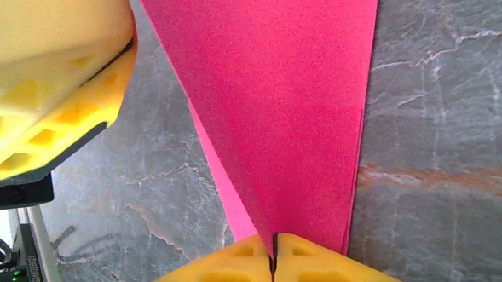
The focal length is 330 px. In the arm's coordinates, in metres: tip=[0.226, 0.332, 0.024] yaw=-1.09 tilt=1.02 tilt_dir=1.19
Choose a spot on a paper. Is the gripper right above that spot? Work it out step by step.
Paper: at (262, 9)
Going straight down, the gripper lands at: (300, 248)
Offset right in the picture ≈ -0.005 m
Offset up in the picture ≈ 0.078 m
Picture right, in the arm's axes = (cos(yaw), sin(yaw)) = (cos(-1.09), sin(-1.09)) = (0.462, -0.887)
Picture up, in the arm's axes = (-sin(yaw), cos(yaw)) = (0.887, 0.462)
Move = offset right × picture right + offset up × picture up = -0.005 × (0.462, -0.887) + 0.078 × (0.887, 0.462) = (0.067, 0.040) m
New position = tip + move = (0.226, 0.332) + (0.067, 0.040) = (0.293, 0.372) m
Length of the move = √(0.067² + 0.040²) = 0.078 m
Lined up (within 0.02 m)? 0.078 ≥ 0.02, so no
